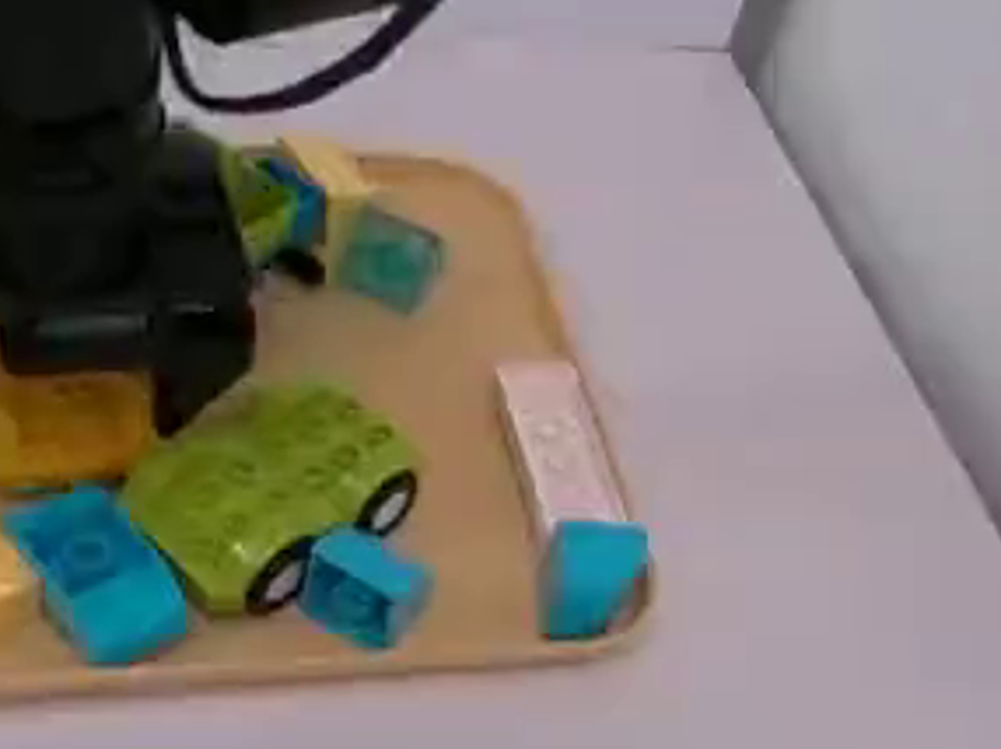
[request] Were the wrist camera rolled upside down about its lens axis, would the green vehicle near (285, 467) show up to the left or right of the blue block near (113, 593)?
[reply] left
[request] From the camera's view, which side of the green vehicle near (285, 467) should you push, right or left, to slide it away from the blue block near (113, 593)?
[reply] left
